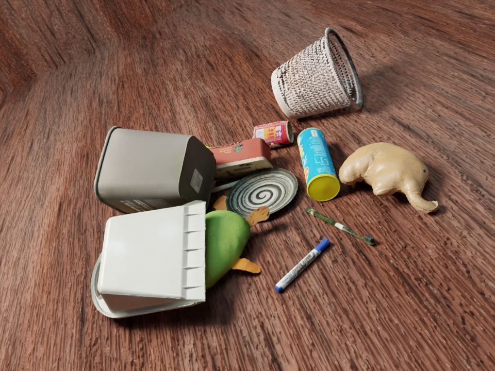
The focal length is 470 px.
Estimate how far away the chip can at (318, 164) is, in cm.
110.2
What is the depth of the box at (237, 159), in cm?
120.9
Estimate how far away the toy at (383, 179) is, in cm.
97.2
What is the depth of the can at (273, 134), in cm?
127.0
